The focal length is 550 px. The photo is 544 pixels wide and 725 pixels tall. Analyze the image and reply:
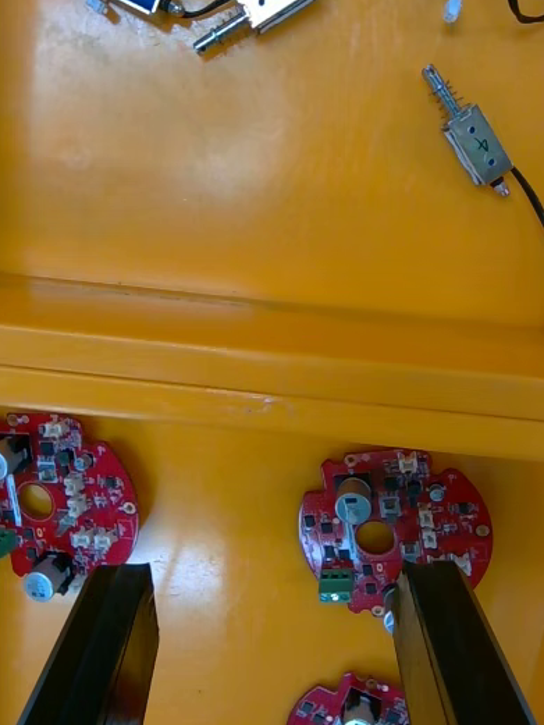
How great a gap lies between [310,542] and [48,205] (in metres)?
0.202

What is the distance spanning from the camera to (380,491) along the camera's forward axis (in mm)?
262

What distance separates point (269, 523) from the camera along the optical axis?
0.916 feet

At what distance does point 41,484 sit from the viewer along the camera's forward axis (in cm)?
27.0

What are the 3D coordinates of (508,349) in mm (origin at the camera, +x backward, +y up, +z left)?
(-216, 5, -94)

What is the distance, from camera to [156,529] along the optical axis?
11.16 inches

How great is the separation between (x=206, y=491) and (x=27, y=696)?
168mm

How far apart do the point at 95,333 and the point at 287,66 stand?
0.134m

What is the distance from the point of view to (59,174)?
9.24 inches

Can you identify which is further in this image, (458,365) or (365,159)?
(365,159)

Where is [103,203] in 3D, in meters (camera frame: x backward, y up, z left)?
(-0.238, 0.070, 0.074)

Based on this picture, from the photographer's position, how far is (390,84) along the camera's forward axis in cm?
21.7

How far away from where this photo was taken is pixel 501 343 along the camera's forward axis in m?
0.224

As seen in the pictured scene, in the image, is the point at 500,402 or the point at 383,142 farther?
the point at 383,142

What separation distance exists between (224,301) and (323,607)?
0.168 metres

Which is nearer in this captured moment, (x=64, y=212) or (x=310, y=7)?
(x=310, y=7)

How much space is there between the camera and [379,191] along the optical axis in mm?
230
